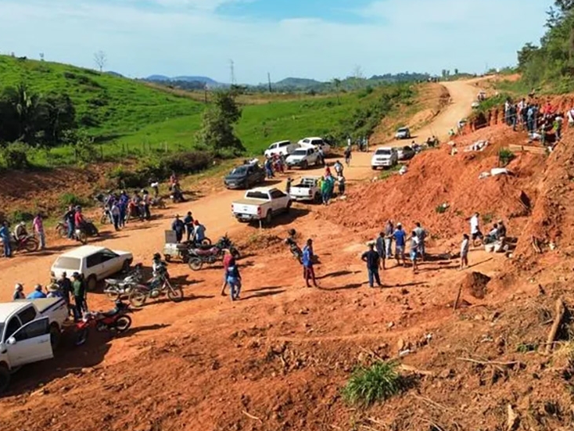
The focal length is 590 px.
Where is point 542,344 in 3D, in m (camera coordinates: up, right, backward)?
(-2.25, 4.46, -10.32)

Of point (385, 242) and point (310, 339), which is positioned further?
point (385, 242)

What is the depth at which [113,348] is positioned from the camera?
15065 mm

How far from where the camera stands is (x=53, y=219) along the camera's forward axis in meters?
30.3

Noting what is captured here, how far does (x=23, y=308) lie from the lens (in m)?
14.7

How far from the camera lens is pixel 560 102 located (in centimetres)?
3004

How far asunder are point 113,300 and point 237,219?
30.5ft

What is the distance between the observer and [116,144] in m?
52.2

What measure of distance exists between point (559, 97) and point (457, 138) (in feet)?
18.9

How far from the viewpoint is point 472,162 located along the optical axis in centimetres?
2565

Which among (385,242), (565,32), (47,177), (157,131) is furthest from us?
(157,131)

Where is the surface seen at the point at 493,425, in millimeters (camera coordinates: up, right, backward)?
(-3063, 3013, -8600)

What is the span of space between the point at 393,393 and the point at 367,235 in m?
13.6

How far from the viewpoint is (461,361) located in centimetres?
1061

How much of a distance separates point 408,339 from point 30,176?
28682mm

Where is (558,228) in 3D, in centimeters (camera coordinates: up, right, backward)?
(-35, 764, -1660)

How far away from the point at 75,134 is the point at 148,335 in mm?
44112

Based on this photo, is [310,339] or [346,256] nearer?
[310,339]

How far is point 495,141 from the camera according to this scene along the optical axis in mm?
27778

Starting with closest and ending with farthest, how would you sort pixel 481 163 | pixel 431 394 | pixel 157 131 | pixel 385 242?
pixel 431 394, pixel 385 242, pixel 481 163, pixel 157 131

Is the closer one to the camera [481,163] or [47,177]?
[481,163]

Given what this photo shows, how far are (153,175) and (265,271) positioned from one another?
2024 cm

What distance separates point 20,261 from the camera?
23378 millimetres
